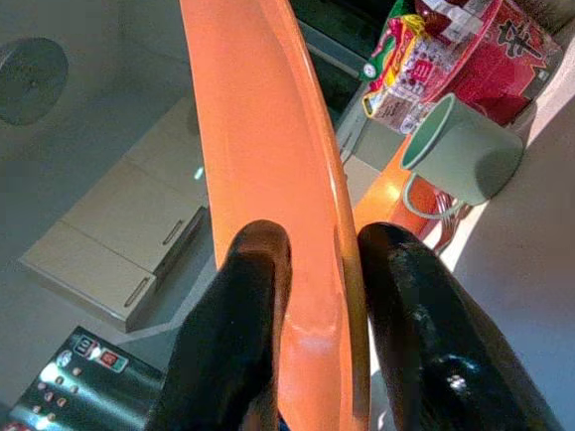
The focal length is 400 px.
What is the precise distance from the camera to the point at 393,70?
55.9cm

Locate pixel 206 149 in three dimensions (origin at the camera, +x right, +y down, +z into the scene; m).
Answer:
(-0.053, -0.043, 0.261)

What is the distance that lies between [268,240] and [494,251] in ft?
0.898

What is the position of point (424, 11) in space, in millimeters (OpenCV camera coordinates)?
(175, -260, 502)

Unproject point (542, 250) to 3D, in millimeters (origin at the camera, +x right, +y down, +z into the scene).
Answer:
(159, 22, 248)

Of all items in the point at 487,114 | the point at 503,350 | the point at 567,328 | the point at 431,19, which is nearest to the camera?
the point at 503,350

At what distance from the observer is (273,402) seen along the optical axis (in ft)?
0.215

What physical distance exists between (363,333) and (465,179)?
12.05 inches

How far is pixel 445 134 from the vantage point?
339mm

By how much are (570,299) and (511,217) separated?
0.361 feet

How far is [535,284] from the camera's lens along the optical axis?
23.7 cm

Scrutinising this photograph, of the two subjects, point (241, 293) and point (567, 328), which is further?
point (567, 328)

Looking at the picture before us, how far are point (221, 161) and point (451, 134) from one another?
0.205 metres

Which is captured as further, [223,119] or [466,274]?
[466,274]

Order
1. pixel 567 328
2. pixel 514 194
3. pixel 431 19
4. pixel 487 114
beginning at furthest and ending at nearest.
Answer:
pixel 431 19 → pixel 487 114 → pixel 514 194 → pixel 567 328

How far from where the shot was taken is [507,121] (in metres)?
0.399

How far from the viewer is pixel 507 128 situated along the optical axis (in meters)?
0.403

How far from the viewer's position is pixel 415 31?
1.683ft

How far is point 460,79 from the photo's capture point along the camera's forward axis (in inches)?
15.11

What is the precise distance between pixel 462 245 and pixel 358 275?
31.4cm

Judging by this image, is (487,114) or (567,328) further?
(487,114)

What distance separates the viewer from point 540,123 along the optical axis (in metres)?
0.342

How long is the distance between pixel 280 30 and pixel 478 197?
12.59 inches
